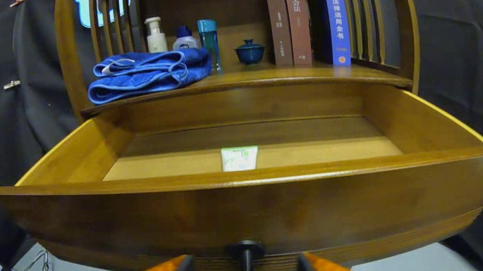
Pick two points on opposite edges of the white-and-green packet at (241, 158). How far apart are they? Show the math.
Real span ~ 4.9 cm
Endpoints: (221, 160), (257, 157)
Apparent span = sqrt((257 - 221)**2 + (160 - 157)**2) = 36 px
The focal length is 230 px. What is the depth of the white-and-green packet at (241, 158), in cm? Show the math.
Depth = focal length * real span / apparent span = 230 * 4.9 / 36 = 31.3 cm
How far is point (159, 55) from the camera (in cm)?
29.6
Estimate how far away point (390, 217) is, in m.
0.125
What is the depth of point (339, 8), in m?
0.319
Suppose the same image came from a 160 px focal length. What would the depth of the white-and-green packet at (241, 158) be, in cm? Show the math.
Depth = focal length * real span / apparent span = 160 * 4.9 / 36 = 21.8 cm
